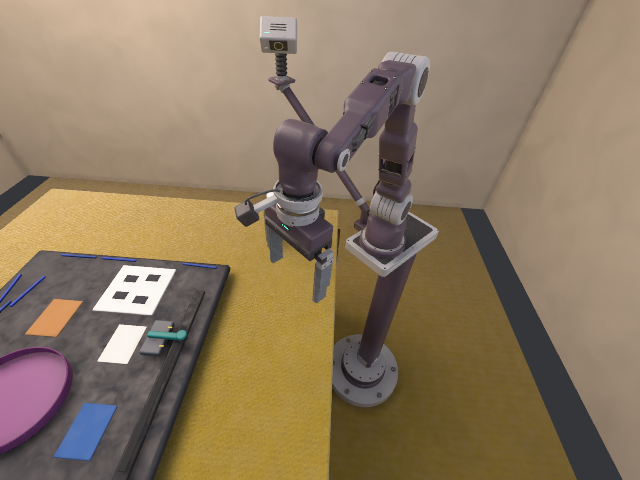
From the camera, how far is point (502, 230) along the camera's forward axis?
2.385 metres

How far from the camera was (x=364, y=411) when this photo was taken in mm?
1481

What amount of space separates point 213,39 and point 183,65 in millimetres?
281

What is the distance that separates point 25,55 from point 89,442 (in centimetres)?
263.4

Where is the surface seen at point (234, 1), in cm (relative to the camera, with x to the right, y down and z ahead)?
(-49.6, -138.5, 181.8)

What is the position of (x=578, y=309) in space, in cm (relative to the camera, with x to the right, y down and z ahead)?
(134.3, 36.1, 162.7)

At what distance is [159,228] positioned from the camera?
1270 mm

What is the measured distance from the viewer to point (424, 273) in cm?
213.2

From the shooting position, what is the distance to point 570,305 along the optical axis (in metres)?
1.681

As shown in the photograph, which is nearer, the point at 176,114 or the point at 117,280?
the point at 117,280

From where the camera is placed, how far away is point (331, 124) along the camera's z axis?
2277mm

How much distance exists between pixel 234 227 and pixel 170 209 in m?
0.314

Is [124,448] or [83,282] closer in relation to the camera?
[124,448]

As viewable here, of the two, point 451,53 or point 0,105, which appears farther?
point 0,105

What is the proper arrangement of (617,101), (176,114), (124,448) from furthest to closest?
(176,114) → (617,101) → (124,448)

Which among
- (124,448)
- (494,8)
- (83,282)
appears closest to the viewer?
(124,448)

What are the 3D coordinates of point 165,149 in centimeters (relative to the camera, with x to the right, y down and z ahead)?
(-123.6, -72.4, 250.5)

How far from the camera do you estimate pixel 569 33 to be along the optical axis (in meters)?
1.817

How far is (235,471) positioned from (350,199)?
7.353ft

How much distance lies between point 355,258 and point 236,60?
1.527 m

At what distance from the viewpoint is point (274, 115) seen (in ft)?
7.412

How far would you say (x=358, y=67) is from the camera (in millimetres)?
2011

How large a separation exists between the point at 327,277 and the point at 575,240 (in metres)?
1.800
